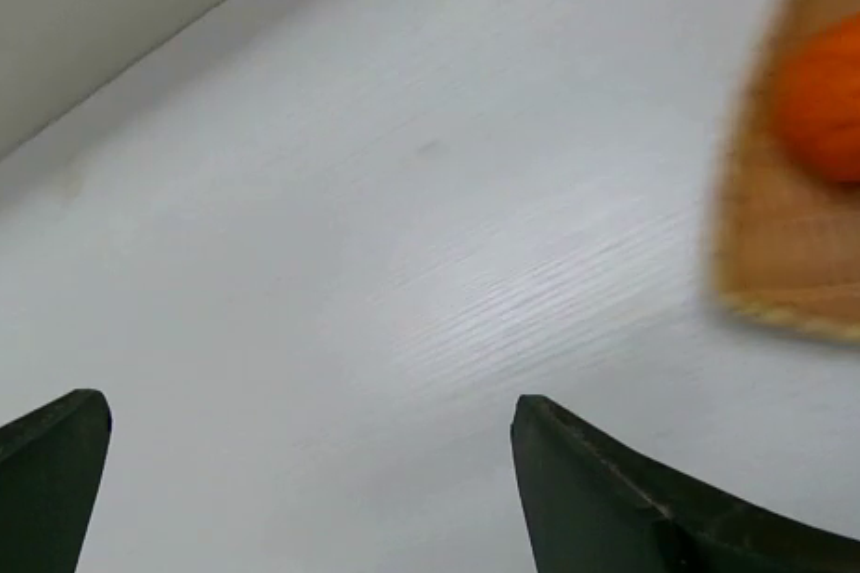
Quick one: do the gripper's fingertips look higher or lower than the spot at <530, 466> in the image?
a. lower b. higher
b. higher
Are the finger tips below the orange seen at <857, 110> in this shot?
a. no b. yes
b. yes
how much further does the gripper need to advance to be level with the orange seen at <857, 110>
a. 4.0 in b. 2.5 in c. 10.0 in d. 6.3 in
d. 6.3 in
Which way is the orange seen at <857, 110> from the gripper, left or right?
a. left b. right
b. right
